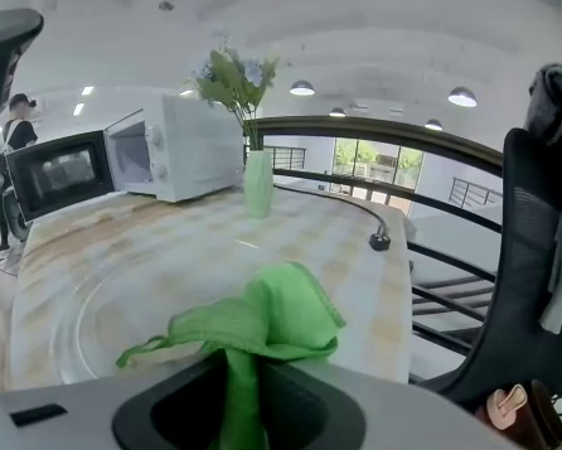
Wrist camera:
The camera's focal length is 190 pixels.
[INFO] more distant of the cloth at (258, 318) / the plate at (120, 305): The plate
